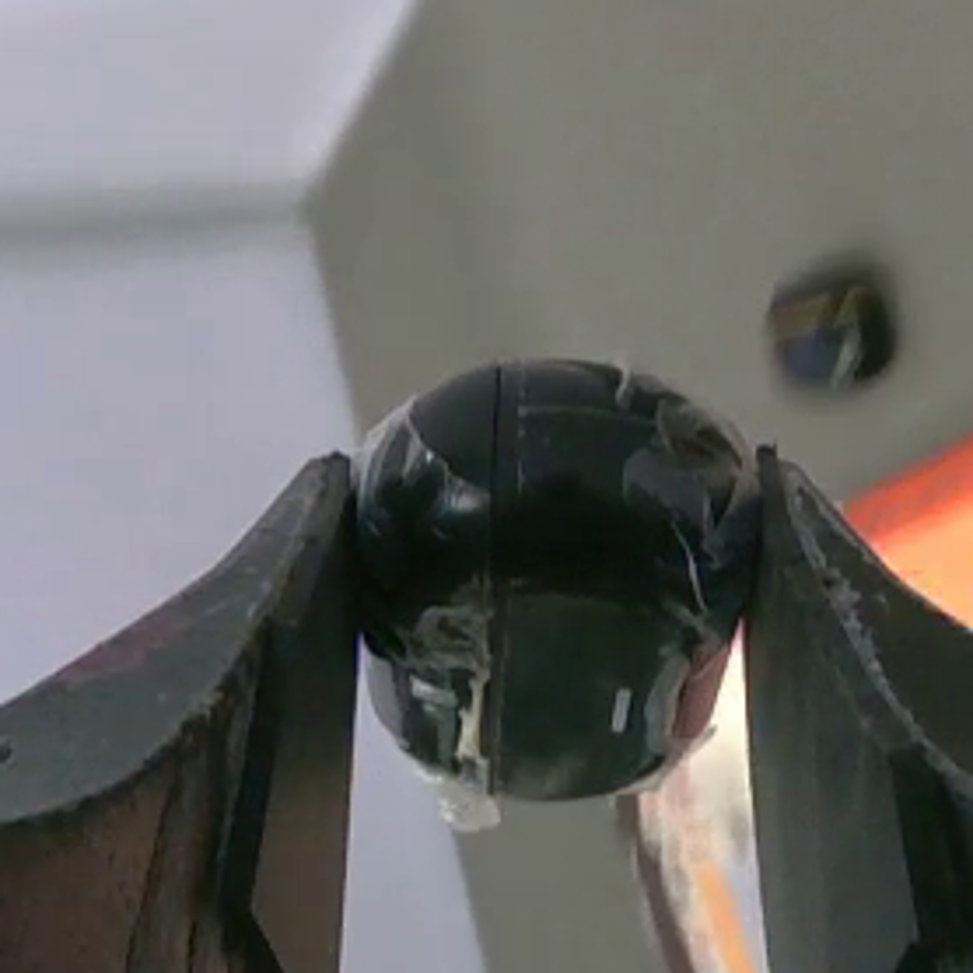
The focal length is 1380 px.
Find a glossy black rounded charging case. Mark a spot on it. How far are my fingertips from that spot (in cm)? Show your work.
Where the fingertips would meet: pixel (570, 488), depth ≈ 14.9 cm
Glossy black rounded charging case: pixel (554, 572), depth ≈ 12.3 cm
Ahead = object depth - fingertip depth = 12.3 - 14.9 = -2.6 cm
Right of the fingertips ≈ -0.1 cm
Down from the fingertips ≈ 0.4 cm
Distance = √(ahead² + right² + down²) = √((-2.6)² + (-0.1)² + 0.4²) = 2.6 cm
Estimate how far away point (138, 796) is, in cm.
6.5
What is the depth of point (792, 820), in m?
0.100
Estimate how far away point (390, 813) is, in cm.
93.1
